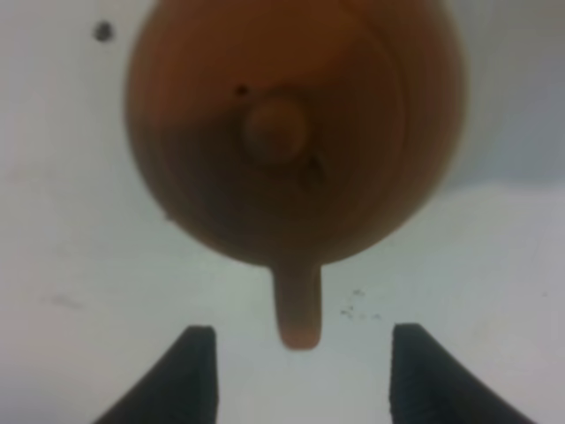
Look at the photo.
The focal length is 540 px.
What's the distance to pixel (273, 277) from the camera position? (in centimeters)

20 cm

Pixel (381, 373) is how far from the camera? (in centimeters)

21 cm

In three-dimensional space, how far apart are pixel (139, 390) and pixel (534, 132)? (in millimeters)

155 mm

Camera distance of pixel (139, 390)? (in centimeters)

9 cm

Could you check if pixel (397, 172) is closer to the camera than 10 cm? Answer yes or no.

no

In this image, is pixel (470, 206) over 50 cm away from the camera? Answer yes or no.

no

